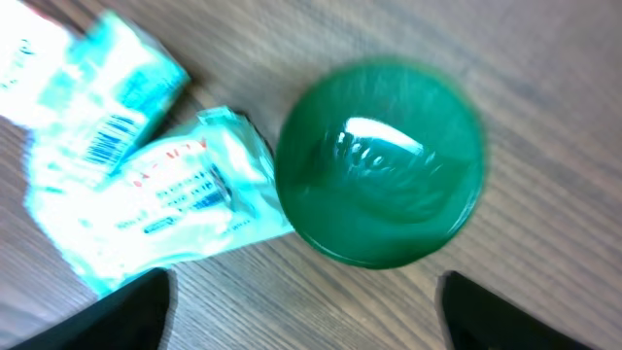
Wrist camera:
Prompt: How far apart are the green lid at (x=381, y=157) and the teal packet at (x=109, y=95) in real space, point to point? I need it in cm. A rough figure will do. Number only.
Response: 12

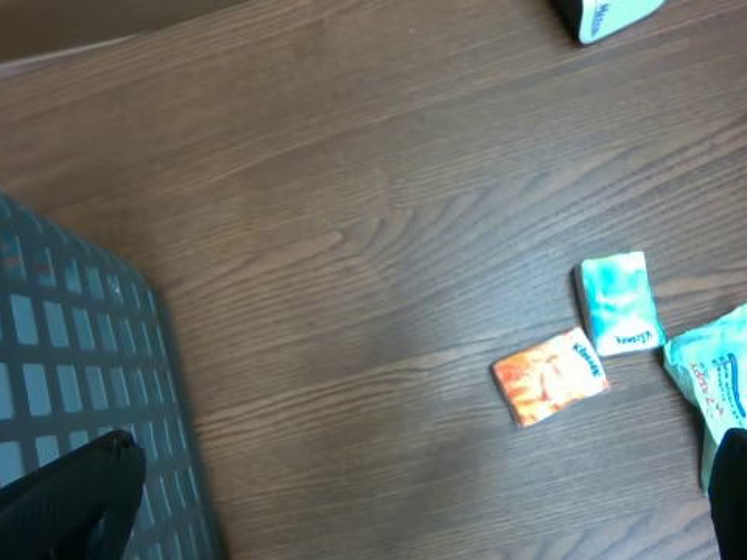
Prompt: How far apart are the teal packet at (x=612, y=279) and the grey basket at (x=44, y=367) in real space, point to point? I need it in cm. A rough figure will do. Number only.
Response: 37

